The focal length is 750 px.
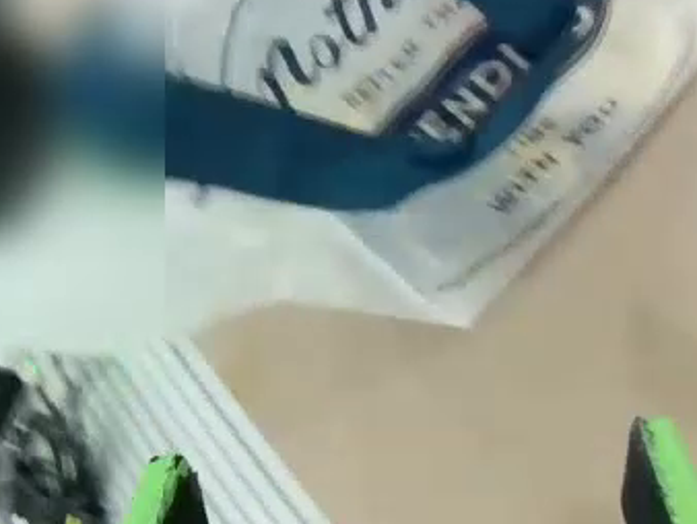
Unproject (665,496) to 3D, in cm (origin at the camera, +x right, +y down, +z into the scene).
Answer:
(5.3, 3.8, 11.4)

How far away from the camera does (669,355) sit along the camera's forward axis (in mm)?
422

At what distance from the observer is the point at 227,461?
0.659 metres

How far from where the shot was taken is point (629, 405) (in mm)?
432

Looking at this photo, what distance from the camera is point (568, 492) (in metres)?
0.447

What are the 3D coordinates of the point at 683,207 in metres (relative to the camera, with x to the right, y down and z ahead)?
(0.202, -0.034, 0.423)

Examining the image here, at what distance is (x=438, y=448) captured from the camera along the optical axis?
0.508 meters

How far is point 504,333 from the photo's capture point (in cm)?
48.8

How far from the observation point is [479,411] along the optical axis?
49.3 cm

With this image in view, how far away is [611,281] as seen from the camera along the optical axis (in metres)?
0.448

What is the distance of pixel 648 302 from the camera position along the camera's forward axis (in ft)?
1.418

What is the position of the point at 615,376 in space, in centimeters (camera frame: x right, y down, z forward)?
(16.5, 6.9, 44.0)
